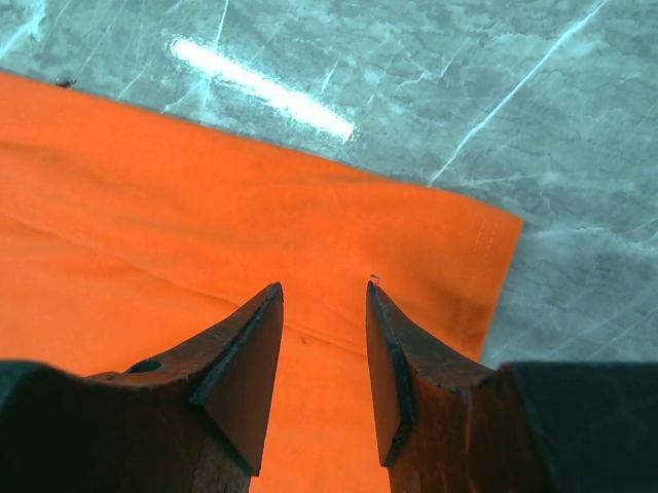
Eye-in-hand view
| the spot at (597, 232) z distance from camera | 195 millimeters. |
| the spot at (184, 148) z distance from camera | 223 millimeters. |
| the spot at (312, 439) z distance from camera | 241 millimeters. |
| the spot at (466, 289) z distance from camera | 208 millimeters. |
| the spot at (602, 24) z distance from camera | 180 millimeters. |
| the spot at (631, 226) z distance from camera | 191 millimeters. |
